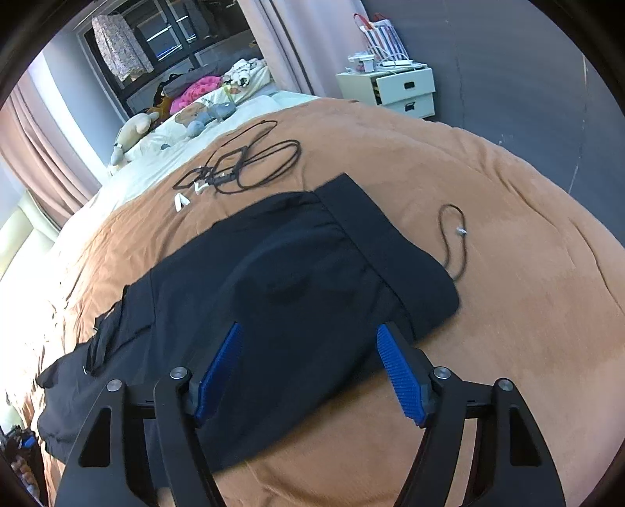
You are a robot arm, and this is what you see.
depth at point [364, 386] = 0.165 metres
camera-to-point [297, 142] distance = 0.428 metres
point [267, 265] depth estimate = 0.202 metres
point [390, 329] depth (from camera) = 0.100 metres
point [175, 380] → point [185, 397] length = 0.007 metres
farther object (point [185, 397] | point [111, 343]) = point [111, 343]
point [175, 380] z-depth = 0.064 metres
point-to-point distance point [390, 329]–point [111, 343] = 0.341 metres
